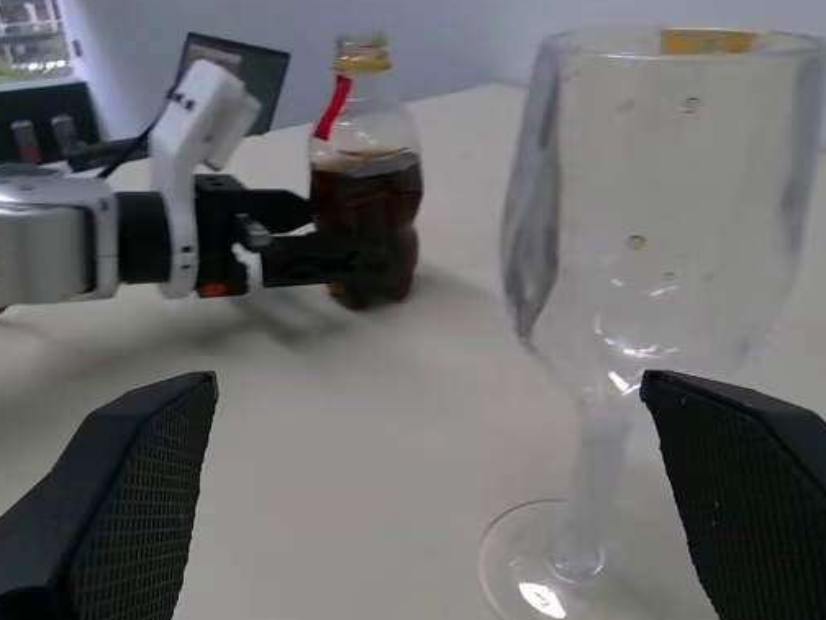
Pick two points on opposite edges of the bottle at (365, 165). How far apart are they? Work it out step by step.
True size ≈ 15.2 cm
Opposite edges: (360, 37), (372, 302)
Apparent size = √((372 − 360)² + (302 − 37)²) = 265 px
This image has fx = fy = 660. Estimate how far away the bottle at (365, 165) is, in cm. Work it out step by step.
Distance from the camera = focal length × true size ÷ apparent size = 660 × 15.2 ÷ 265 = 37.9 cm
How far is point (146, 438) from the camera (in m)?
0.075
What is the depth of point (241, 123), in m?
0.348
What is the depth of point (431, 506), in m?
0.274
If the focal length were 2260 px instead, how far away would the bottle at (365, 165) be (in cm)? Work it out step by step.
Distance from the camera = focal length × true size ÷ apparent size = 2260 × 15.2 ÷ 265 = 129.6 cm
